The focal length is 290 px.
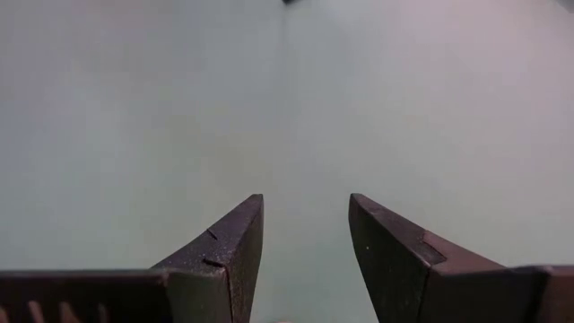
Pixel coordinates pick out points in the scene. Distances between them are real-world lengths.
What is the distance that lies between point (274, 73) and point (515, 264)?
10.27 inches

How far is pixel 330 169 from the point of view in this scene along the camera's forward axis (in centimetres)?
25.9

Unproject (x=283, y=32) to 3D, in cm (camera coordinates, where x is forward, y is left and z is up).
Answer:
(30.5, 0.3, 13.6)

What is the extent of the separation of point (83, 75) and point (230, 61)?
17.2cm

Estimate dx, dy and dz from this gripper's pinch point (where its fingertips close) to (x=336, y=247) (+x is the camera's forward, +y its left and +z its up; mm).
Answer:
(131, -31, -51)

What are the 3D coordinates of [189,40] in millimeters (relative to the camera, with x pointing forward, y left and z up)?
(319, 107, 134)

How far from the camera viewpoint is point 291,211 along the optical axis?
0.254m

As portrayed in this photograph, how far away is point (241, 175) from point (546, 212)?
0.822 ft

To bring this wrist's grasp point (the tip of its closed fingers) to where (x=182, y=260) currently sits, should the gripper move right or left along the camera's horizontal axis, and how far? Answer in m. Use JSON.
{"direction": "left", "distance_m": 0.032}

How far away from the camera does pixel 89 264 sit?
266 mm

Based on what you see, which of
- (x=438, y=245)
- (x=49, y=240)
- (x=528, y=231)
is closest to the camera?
(x=438, y=245)

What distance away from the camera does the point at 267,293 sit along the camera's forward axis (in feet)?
0.780

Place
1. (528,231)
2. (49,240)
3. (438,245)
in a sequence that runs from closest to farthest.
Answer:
(438,245) < (528,231) < (49,240)

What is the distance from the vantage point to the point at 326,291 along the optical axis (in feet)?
0.762

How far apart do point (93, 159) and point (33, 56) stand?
169 millimetres

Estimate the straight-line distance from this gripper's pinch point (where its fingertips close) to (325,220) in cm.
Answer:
14.3

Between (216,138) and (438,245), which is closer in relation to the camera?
(438,245)

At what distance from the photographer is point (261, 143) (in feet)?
0.900

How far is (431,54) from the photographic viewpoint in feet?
0.903

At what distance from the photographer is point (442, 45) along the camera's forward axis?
0.276 m

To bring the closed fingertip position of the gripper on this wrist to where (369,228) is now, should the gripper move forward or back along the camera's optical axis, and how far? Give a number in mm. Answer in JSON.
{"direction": "back", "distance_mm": 22}

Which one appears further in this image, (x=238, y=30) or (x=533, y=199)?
(x=238, y=30)

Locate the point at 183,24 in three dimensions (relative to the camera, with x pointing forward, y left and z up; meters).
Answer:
(0.326, 0.117, 0.156)

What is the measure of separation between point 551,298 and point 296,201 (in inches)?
8.69

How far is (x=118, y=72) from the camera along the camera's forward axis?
0.321 meters

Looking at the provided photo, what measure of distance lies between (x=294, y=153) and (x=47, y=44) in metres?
0.335

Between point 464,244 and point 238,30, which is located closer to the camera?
point 464,244
